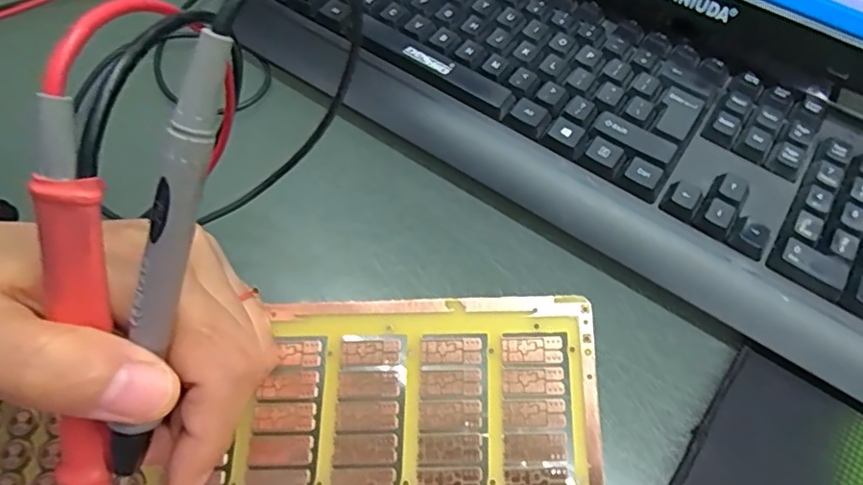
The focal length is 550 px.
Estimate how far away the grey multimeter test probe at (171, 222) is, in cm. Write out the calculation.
Edge pixels: (211, 29), (120, 475)
Real span: about 11.8 cm
Span in the image = sqrt((211 - 120)^2 + (475 - 29)^2) = 455 px
Depth = focal length * real span / span in the image = 550 * 11.8 / 455 = 14.3 cm
